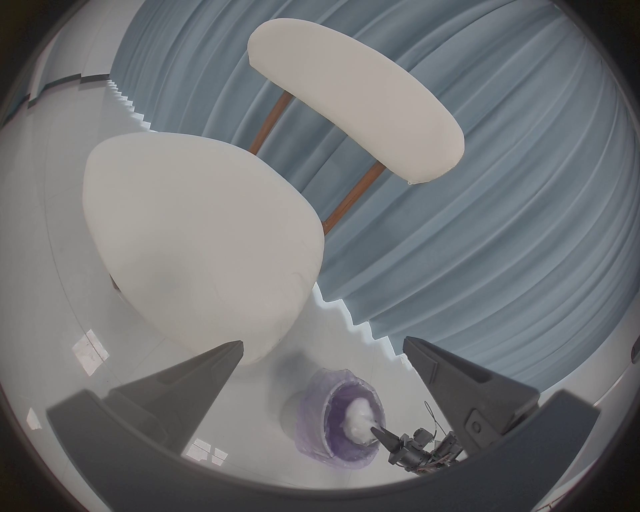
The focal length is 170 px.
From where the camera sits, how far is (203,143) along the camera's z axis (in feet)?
0.846

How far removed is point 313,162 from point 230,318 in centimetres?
54.0

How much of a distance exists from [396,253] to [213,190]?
2.033 ft

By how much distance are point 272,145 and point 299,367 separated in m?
0.801

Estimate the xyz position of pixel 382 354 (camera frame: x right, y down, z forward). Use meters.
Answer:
(0.352, 0.551, 0.865)

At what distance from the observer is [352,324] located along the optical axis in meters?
0.867

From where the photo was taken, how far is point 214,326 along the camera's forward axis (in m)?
0.128

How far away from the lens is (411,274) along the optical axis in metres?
0.657

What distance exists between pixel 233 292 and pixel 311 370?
58.0cm

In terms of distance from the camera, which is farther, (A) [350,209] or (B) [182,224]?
(A) [350,209]

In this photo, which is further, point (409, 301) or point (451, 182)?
point (409, 301)

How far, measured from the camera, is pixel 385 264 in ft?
2.210

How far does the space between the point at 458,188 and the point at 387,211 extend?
0.261 m

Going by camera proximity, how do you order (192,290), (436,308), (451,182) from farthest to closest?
(436,308), (451,182), (192,290)

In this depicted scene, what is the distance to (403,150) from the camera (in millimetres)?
247

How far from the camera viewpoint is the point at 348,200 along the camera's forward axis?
41.3 cm

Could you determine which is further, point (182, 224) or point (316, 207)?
point (316, 207)

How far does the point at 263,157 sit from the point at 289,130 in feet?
0.473

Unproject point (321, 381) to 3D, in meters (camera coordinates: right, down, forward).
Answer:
(0.003, 0.332, 0.400)

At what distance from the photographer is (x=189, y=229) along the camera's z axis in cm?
16.2

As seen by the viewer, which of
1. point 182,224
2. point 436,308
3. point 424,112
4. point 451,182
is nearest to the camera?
point 182,224

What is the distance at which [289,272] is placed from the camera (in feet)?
0.698

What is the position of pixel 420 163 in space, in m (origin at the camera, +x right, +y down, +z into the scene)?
(0.163, -0.151, 0.237)
